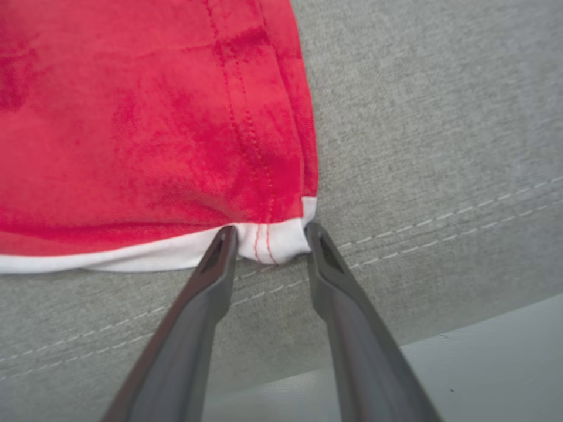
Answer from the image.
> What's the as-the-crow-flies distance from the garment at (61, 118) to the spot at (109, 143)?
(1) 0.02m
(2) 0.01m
1
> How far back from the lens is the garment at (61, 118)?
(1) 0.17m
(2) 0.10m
2
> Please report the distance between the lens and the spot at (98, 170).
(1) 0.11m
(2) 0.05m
1
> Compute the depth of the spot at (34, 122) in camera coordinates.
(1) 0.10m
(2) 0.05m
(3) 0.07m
1
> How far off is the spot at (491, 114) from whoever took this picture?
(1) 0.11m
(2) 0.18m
1
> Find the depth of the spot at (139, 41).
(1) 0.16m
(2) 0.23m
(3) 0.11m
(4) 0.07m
3
